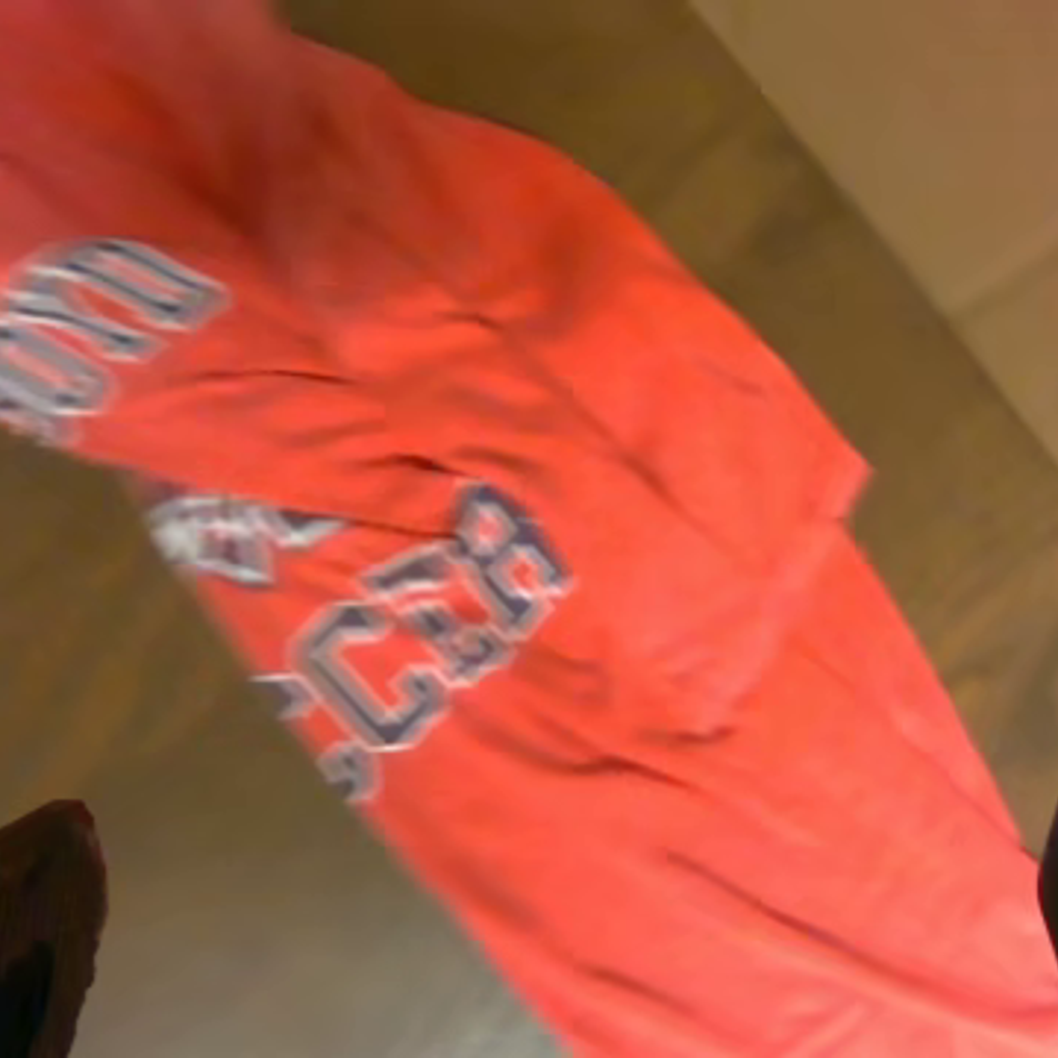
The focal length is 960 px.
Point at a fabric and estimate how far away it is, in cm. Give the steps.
Location: (242, 274)
Opposite edges: (245, 652), (632, 217)
Span in pixels = sqrt((632 - 245)^2 + (652 - 217)^2) = 582 px
Real span ≈ 21.0 cm
Distance = focal length * real span / span in pixels = 960 * 21.0 / 582 = 34.6 cm
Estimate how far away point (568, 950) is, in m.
0.315
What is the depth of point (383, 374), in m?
0.329
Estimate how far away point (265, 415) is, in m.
0.318
